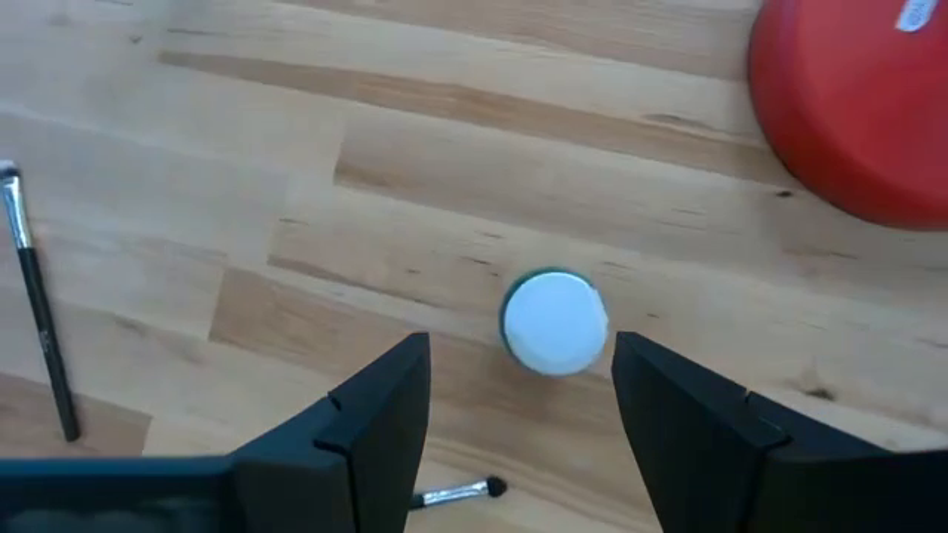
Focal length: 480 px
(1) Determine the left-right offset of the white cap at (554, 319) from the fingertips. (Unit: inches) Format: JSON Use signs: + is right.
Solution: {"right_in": 0.3}
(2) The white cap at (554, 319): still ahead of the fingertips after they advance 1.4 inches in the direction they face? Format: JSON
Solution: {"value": false}
